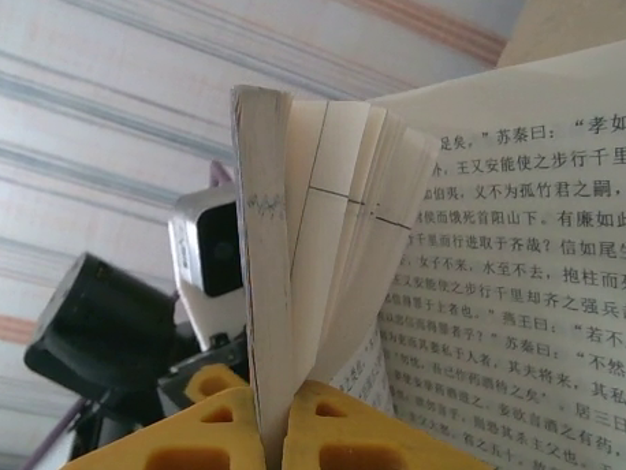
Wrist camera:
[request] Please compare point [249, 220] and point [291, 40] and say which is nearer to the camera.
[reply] Point [249, 220] sits closer.
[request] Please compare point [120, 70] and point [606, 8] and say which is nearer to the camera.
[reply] Point [606, 8] sits closer.
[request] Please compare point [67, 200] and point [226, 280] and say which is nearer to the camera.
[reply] Point [226, 280] sits closer.
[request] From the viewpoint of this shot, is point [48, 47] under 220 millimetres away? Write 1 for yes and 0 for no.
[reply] 0
